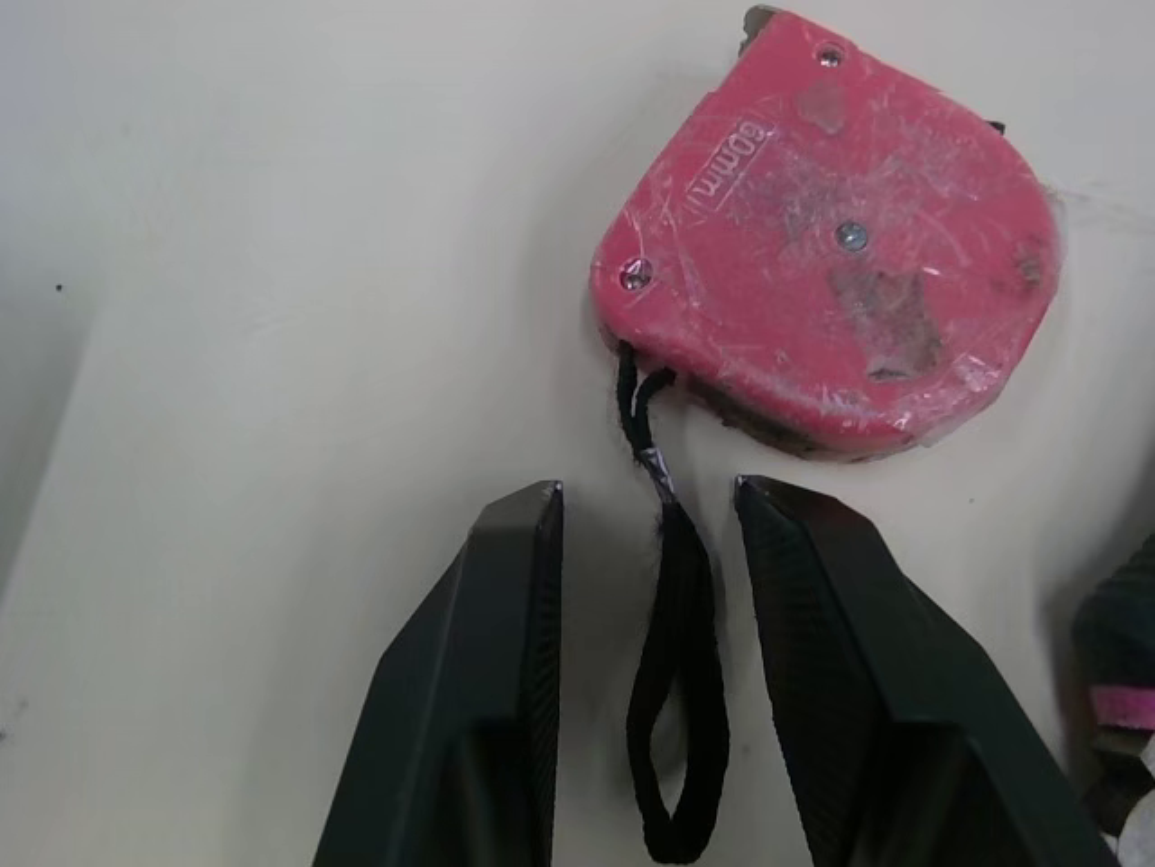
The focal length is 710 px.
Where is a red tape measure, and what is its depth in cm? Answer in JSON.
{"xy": [832, 251], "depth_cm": 9.8}
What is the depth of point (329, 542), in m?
0.107
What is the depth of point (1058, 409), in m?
0.109
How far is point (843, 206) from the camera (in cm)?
10.0
